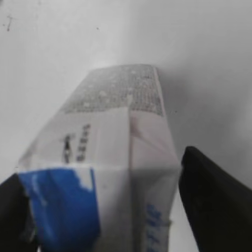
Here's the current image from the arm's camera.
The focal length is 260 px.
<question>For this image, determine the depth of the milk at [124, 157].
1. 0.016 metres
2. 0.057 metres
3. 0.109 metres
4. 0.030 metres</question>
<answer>2.</answer>
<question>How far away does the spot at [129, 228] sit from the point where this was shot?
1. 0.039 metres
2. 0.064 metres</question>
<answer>2.</answer>
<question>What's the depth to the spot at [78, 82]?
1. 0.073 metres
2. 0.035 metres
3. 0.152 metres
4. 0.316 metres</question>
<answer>3.</answer>
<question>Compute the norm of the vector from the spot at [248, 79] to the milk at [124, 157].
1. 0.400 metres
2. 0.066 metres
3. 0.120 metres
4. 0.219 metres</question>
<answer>3.</answer>
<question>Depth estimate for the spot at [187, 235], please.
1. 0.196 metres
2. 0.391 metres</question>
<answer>1.</answer>
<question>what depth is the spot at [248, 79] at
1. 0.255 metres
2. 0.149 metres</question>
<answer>2.</answer>
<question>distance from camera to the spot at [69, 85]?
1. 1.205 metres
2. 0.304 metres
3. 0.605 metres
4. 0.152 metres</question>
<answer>4.</answer>
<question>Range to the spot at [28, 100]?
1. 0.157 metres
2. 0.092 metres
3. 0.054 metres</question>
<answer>1.</answer>
